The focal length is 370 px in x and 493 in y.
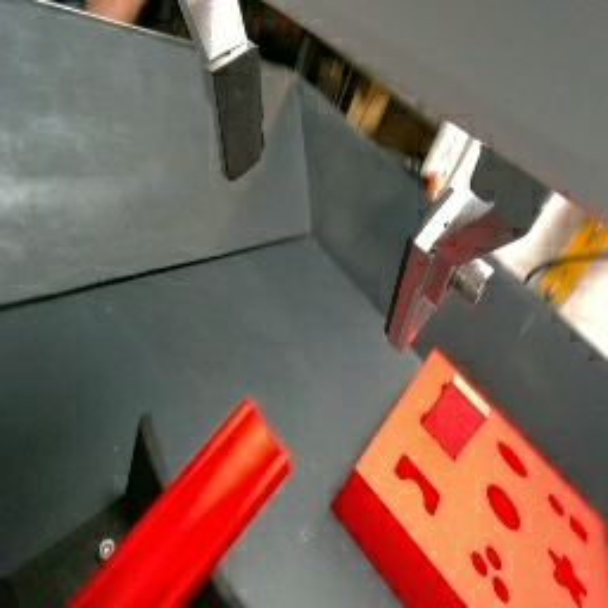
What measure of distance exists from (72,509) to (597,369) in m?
0.56

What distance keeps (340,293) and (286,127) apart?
22.8cm

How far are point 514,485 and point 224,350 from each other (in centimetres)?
32.5

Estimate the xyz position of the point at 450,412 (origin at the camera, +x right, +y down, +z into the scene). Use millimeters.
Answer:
(150, 80, 363)

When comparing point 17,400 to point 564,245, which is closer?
point 17,400

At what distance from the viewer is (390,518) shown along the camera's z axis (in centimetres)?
30.1

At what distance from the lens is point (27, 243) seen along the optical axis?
0.33m

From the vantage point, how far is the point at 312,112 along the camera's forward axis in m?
0.63

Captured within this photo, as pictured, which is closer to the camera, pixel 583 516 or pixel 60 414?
pixel 60 414

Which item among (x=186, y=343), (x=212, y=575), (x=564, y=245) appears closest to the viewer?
(x=212, y=575)

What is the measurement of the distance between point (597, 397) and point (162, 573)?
50.9 centimetres

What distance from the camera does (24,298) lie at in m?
0.32

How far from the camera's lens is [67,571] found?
0.735ft

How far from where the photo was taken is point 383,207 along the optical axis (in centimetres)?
57.8

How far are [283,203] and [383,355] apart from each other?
0.24 meters

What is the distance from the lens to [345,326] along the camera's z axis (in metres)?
0.52

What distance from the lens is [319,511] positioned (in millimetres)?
331

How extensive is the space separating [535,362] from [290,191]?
0.40 metres

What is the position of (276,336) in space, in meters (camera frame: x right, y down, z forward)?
(-0.025, 0.029, 0.450)

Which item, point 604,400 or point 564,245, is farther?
point 564,245

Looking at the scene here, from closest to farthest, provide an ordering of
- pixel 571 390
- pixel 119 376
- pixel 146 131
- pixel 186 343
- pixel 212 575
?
1. pixel 212 575
2. pixel 119 376
3. pixel 186 343
4. pixel 146 131
5. pixel 571 390

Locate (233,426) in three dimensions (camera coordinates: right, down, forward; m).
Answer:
(-0.037, 0.054, 0.217)

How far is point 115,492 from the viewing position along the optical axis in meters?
0.27
